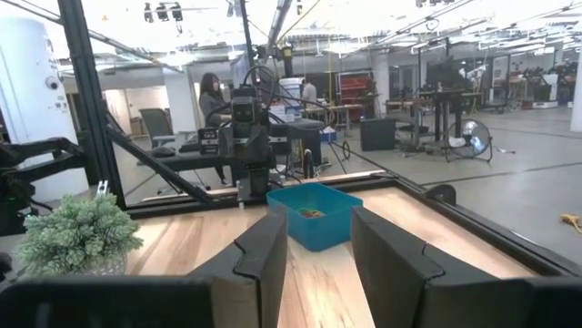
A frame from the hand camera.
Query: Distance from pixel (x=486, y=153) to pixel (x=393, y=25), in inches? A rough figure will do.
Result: About 94 inches apart.
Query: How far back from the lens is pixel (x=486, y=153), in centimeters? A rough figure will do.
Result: The depth is 430 centimeters.
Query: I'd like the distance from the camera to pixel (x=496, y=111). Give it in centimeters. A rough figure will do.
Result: About 482 centimeters from the camera.
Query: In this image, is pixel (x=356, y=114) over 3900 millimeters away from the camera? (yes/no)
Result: Yes.
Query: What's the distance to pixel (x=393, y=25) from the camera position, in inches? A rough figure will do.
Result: The depth is 179 inches.
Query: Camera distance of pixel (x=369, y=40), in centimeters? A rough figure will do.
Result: The camera is 459 centimeters from pixel (x=369, y=40).
